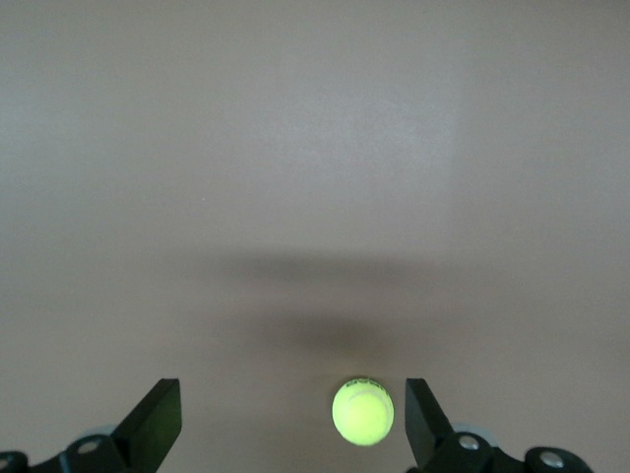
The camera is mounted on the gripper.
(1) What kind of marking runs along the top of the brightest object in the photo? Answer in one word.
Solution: Lettering
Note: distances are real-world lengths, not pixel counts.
(2) how far away is the spot at pixel (352,431) from the spot at pixel (421,272)
Tell me briefly.
Solution: 0.181 m or so.
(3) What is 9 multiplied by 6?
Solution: 54
(4) Estimate the true distance between the spot at pixel (521,211) and the tennis ball at pixel (363,411). Answer in a sentence.
Solution: They're about 0.267 m apart.
(5) What is the depth value of the spot at pixel (39,442)? Answer in a sentence.
Solution: The spot at pixel (39,442) sits about 0.478 m away.
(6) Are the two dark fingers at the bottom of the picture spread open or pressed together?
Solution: The fingers are spread open.
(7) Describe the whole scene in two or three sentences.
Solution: A bright yellow-green tennis ball rests on a plain grey surface near the bottom of the view. Two black gripper fingers reach in from the lower corners, with the ball between them and nearer the right one. Soft shadows fall across the otherwise empty surface.
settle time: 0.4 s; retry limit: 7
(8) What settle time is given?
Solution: 0.4 s
